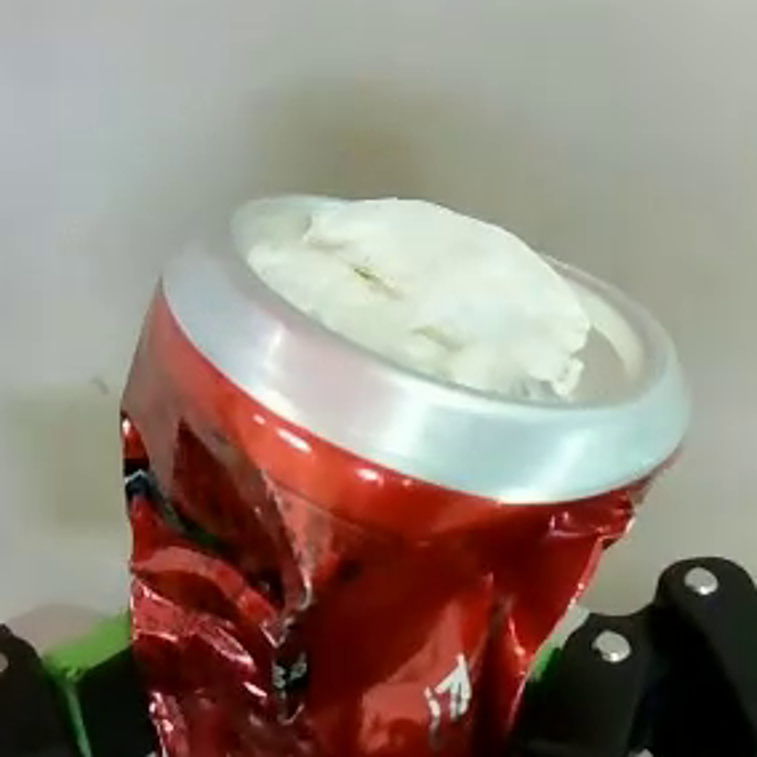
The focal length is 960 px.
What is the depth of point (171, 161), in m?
0.166
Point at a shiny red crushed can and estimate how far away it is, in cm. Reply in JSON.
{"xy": [366, 537], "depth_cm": 9.8}
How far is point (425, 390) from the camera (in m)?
0.096
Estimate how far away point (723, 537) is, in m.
0.187
